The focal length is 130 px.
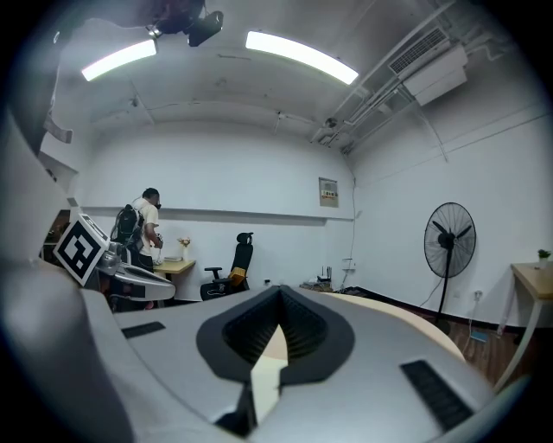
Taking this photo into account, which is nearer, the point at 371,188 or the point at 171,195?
the point at 171,195

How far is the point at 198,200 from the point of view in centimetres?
165.0

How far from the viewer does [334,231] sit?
7.509 ft

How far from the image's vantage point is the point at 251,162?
1.914m

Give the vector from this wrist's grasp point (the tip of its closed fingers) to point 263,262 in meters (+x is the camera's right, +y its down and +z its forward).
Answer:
(-0.239, 0.576, 1.833)

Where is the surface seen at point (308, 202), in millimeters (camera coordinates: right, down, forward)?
(485, -328, 2143)

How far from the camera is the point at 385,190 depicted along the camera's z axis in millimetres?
1785

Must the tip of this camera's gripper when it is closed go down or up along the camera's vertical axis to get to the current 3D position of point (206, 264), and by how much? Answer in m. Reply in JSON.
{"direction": "down", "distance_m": 0.566}

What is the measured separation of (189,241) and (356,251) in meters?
2.826

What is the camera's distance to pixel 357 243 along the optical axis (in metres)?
2.300

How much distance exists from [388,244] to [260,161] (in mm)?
2443

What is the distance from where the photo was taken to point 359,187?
2.312 m

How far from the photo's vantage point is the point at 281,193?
2.017m

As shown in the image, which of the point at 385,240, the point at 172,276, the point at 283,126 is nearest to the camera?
the point at 172,276

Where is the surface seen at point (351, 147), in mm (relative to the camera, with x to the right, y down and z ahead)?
(1526, -1569, 2340)

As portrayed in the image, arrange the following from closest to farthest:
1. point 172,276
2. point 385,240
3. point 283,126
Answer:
point 172,276 < point 385,240 < point 283,126

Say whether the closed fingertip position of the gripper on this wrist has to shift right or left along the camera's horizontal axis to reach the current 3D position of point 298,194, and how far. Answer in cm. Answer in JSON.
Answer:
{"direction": "right", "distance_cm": 32.7}

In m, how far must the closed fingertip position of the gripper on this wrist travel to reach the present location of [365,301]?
0.823

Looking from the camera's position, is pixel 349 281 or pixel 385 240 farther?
pixel 349 281

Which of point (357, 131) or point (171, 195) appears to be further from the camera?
point (357, 131)

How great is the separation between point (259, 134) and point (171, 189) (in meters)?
1.667

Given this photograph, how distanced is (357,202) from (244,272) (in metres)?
2.389

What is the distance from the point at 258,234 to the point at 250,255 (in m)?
0.511

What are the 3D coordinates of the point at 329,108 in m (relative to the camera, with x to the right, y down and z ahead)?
(0.852, -1.908, 1.711)

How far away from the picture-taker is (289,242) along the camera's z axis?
2.089 metres

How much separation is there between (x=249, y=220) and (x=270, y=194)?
0.514 m

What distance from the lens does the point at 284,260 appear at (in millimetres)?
2041
